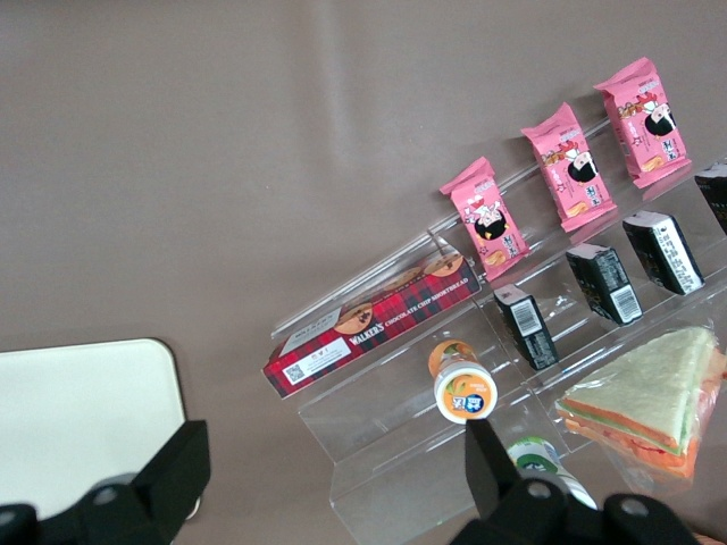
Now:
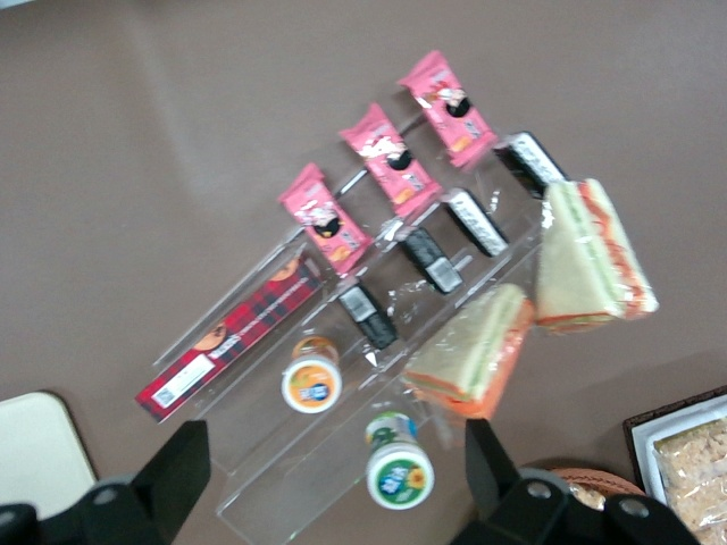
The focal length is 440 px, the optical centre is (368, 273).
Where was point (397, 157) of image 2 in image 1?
[579, 167]
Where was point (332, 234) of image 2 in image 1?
[492, 236]
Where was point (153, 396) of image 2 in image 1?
[283, 371]
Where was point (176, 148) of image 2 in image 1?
[336, 116]
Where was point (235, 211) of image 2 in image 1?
[383, 193]
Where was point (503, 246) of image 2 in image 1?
[697, 285]
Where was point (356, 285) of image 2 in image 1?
[527, 298]
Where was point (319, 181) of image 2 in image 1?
[491, 178]
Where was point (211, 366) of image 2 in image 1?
[349, 351]
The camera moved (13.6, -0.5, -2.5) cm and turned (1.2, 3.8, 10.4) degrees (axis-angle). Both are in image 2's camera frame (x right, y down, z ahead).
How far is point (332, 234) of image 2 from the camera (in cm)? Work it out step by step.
Match in image 1: (492, 236)
Lens distortion: small
With the camera's turn undone = (492, 236) rotated by (-1.2, -3.8, -10.4) degrees = (453, 227)
Parallax in x = 453 - 332 = 121 px
Pixels from centre = 453 - 368 = 85 px
Depth = (focal length * move right - pixels from centre * move ahead) / parallax = (440 * 13.6 - 85 * (-2.5)) / 121 = (5984 - (-212.5)) / 121 = 6196.5 / 121 = 51.2 cm
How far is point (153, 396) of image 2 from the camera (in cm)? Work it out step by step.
Match in image 1: (283, 371)
Lens distortion: small
With the camera's turn undone = (283, 371) rotated by (-1.2, -3.8, -10.4) degrees = (272, 399)
Parallax in x = 272 - 153 = 119 px
Pixels from centre = 272 - 368 = -96 px
Depth = (focal length * move right - pixels from centre * move ahead) / parallax = (440 * 13.6 - (-96) * (-2.5)) / 119 = (5984 - 240) / 119 = 5744 / 119 = 48.3 cm
